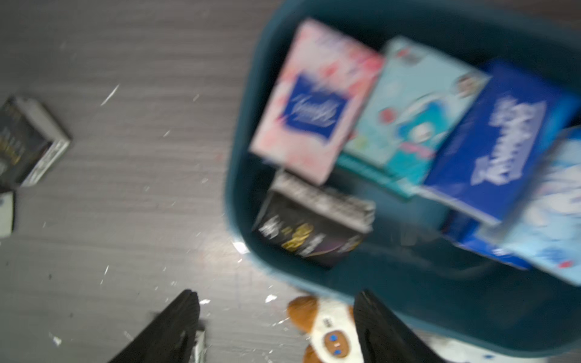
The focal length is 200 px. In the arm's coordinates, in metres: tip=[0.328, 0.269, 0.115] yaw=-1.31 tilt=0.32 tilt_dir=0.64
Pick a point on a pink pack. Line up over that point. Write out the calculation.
Pink pack: at (314, 104)
Where the gripper would land: (291, 252)
Error right in the image: about 0.013 m
Error up in the image: about 0.088 m
Image right, in the arm's axes = (cos(yaw), sin(yaw)) = (cos(-1.31), sin(-1.31)) = (0.258, -0.966)
Image up, in the arm's axes = (-sin(yaw), cos(yaw)) = (0.966, 0.258)
Move = error right * image right + error up * image up = 0.013 * (0.258, -0.966) + 0.088 * (0.966, 0.258) = (0.088, 0.010) m
New position = tip + move = (0.328, 0.269) + (0.088, 0.010) = (0.416, 0.279) m
Length of the move = sqrt(0.088^2 + 0.010^2) = 0.089 m
Lined up before the move (within 0.02 m)? 0.089 >= 0.02, so no
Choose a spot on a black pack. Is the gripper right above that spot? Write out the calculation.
Black pack: at (308, 232)
Where the gripper would land: (291, 252)
Error right in the image: about 0.010 m
Error up in the image: about 0.016 m
Image right, in the arm's axes = (cos(yaw), sin(yaw)) = (cos(-1.31), sin(-1.31)) = (0.258, -0.966)
Image up, in the arm's axes = (-sin(yaw), cos(yaw)) = (0.966, 0.258)
Move = error right * image right + error up * image up = 0.010 * (0.258, -0.966) + 0.016 * (0.966, 0.258) = (0.018, -0.006) m
New position = tip + move = (0.328, 0.269) + (0.018, -0.006) = (0.346, 0.263) m
Length of the move = sqrt(0.018^2 + (-0.006)^2) = 0.019 m
Lined up (within 0.02 m)? 0.019 < 0.02, so yes
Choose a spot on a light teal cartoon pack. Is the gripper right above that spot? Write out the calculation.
Light teal cartoon pack: at (408, 110)
Where the gripper would land: (291, 252)
Error right in the image: about 0.064 m
Error up in the image: about 0.083 m
Image right, in the arm's axes = (cos(yaw), sin(yaw)) = (cos(-1.31), sin(-1.31)) = (0.258, -0.966)
Image up, in the arm's axes = (-sin(yaw), cos(yaw)) = (0.966, 0.258)
Move = error right * image right + error up * image up = 0.064 * (0.258, -0.966) + 0.083 * (0.966, 0.258) = (0.097, -0.040) m
New position = tip + move = (0.328, 0.269) + (0.097, -0.040) = (0.425, 0.229) m
Length of the move = sqrt(0.097^2 + (-0.040)^2) = 0.105 m
Lined up (within 0.02 m)? 0.105 >= 0.02, so no
